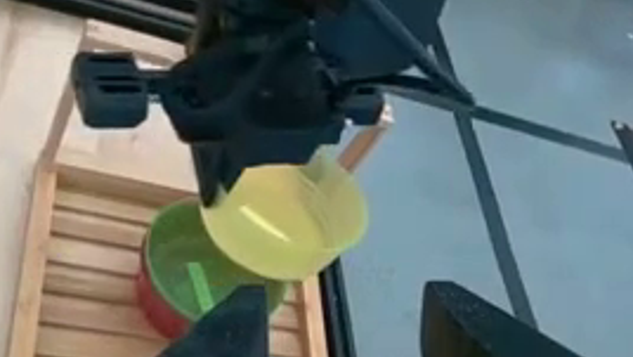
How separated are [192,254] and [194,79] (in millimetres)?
230

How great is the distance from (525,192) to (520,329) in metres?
2.461

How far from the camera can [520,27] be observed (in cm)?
314.1

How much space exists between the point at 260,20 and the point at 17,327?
0.304m

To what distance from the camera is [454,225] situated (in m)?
2.210

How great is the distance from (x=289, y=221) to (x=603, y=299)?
78.97 inches

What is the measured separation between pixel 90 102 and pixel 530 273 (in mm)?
2017

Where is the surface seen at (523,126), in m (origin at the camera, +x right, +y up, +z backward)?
(0.712, 0.180, -2.703)

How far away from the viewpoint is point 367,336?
1817 mm

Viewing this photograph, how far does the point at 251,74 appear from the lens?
39.2 centimetres

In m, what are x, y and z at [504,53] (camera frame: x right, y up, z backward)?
(0.708, 0.476, -2.959)

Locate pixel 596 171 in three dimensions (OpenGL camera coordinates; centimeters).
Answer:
(97.4, 2.4, -273.6)

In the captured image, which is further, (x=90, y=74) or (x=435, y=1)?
(x=90, y=74)

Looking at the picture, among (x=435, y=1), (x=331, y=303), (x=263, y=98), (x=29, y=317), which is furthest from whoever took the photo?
(x=331, y=303)

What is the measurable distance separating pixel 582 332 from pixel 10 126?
1.896m

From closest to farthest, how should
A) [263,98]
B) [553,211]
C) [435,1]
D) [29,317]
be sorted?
[435,1] < [263,98] < [29,317] < [553,211]

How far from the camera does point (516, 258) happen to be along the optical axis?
2246 mm

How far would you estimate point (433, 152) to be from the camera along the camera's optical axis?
2.382m

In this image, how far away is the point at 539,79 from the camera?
295.3 cm

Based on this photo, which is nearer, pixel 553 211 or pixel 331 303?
pixel 331 303

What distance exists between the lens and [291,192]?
545 mm

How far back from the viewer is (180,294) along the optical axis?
0.584 m
